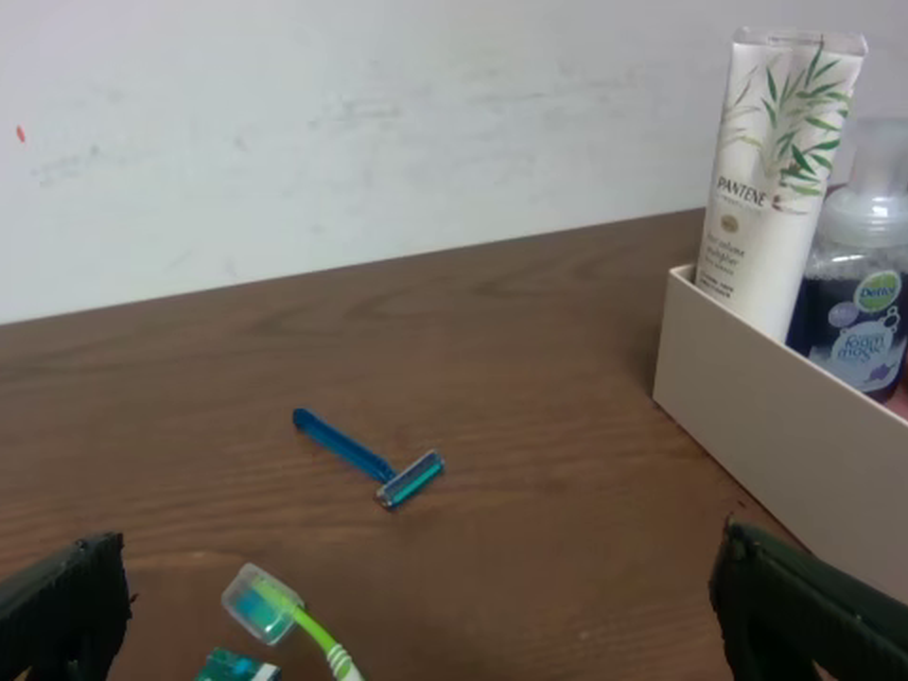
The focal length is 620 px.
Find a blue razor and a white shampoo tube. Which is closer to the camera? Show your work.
Blue razor: pixel (405, 483), depth ≈ 33.7 cm
White shampoo tube: pixel (795, 67), depth ≈ 26.0 cm
Compare the depths: 26.0 < 33.7
Answer: white shampoo tube
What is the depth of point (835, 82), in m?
0.246
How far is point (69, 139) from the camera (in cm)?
51.3
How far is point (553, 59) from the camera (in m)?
0.554
